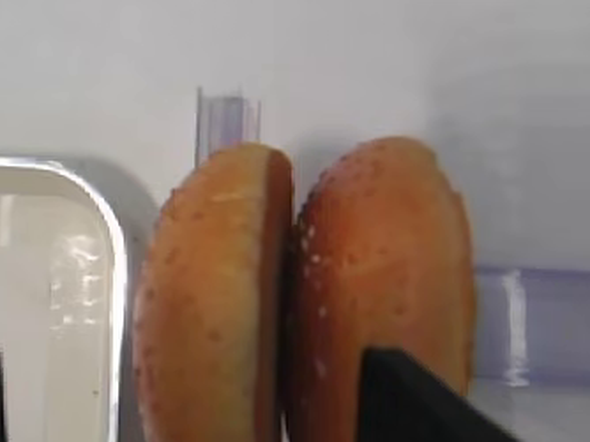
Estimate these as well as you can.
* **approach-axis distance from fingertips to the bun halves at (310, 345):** 54 millimeters
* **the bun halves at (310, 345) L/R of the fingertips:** right
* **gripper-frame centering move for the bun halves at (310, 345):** right by 28 millimeters; down by 21 millimeters
